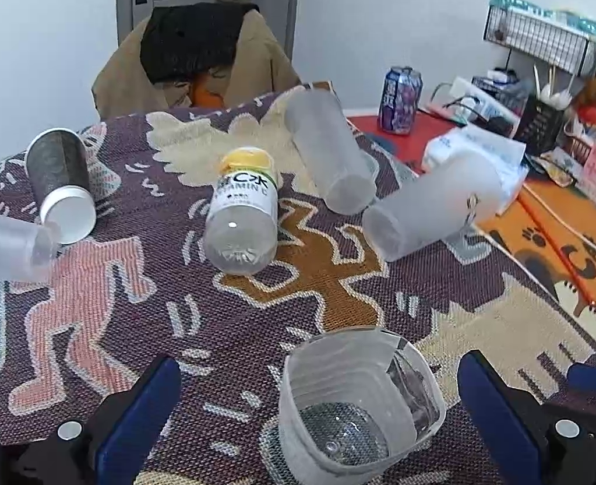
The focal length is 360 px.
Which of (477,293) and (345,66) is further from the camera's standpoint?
(345,66)

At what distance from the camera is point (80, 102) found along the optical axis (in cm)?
136.6

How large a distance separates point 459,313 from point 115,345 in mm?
295

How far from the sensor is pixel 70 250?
31.9 cm

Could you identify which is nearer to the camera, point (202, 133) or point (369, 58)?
point (202, 133)

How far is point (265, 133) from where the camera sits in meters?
0.52

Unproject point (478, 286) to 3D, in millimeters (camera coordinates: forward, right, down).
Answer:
(322, 178, 43)

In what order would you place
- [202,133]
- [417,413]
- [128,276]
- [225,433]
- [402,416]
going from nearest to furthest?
[417,413]
[402,416]
[225,433]
[128,276]
[202,133]

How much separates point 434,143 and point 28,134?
5.720 ft

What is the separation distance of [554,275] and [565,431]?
0.39 metres

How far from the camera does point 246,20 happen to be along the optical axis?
32.30 inches

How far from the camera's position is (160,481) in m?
0.18

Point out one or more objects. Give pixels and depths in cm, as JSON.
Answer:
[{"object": "patterned cloth", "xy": [97, 291], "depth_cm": 28.6}]

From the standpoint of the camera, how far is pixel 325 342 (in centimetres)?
16.3

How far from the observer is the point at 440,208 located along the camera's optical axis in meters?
0.33

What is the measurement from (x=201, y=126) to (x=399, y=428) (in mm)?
471

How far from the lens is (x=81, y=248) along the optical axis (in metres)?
0.32

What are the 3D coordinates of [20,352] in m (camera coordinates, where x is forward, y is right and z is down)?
(0.227, -0.238, 0.090)
